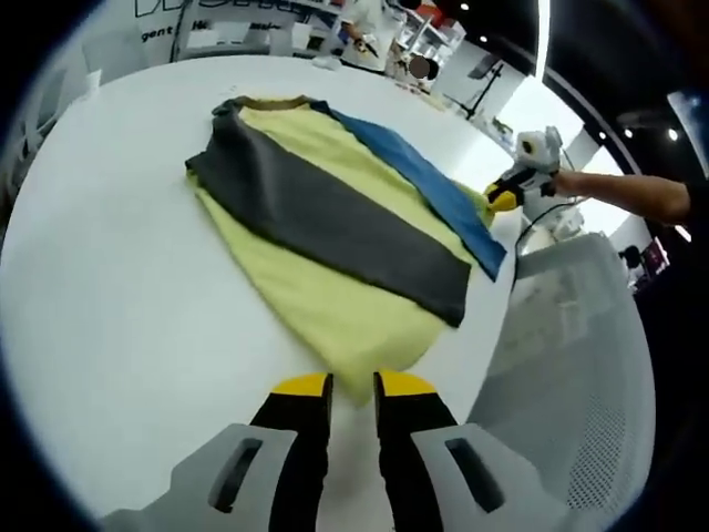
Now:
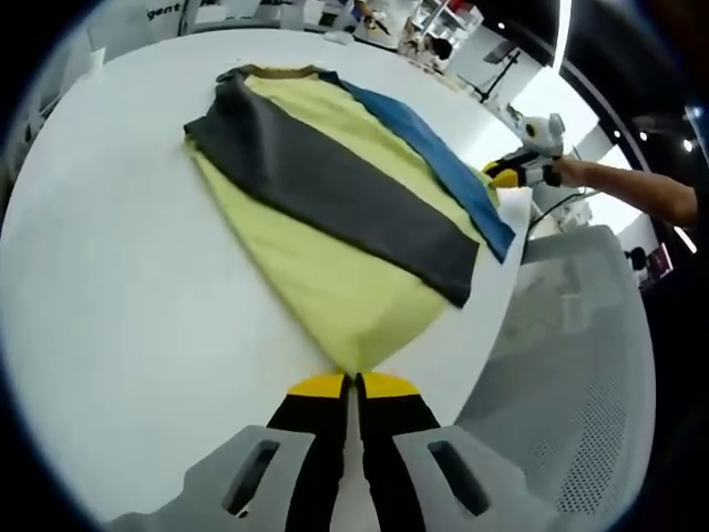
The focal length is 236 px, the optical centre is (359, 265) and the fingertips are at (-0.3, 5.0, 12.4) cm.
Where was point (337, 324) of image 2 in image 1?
[342, 350]
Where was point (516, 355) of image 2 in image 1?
[515, 367]
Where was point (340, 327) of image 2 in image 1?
[345, 353]
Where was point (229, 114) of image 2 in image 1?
[228, 149]
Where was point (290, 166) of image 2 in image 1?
[289, 202]
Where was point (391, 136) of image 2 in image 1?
[382, 165]
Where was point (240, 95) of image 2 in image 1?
[238, 131]
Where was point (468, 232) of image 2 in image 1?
[460, 255]
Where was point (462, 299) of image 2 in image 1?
[458, 320]
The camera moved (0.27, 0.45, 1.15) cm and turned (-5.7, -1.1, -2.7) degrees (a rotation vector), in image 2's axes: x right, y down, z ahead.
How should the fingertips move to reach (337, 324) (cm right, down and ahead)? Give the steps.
Match in image 1: (342, 350)
Lens distortion: small
With the camera's turn undone = (342, 350) rotated by (5.7, 1.1, 2.7) degrees = (344, 323)
Shift in x = 344 - 337 = 7 px, too small to triangulate
Depth ≈ 13.4 cm
Right of the camera = (x - centre x) * depth / focal length = (337 - 359) * 13.4 / 236 = -1.2 cm
Down from the camera = (y - centre y) * depth / focal length = (324 - 265) * 13.4 / 236 = 3.4 cm
From the fingertips = (right, down, depth) - fingertips = (-1.2, 3.4, 13.4) - (-0.3, 5.0, 12.4) = (-0.9, -1.6, 1.0) cm
Is that point where the fingertips would close? maybe
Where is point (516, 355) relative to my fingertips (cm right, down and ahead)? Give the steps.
Match in image 1: (515, 367)
Lens distortion: too large to triangulate
Depth ≈ 16.9 cm
Right of the camera ≈ 14.4 cm
Down from the camera ≈ 8.2 cm
From the fingertips = (right, down, depth) - fingertips = (14.4, 8.2, 16.9) - (-0.3, 5.0, 12.4) = (14.7, 3.2, 4.5) cm
Is that point where the fingertips would close? no
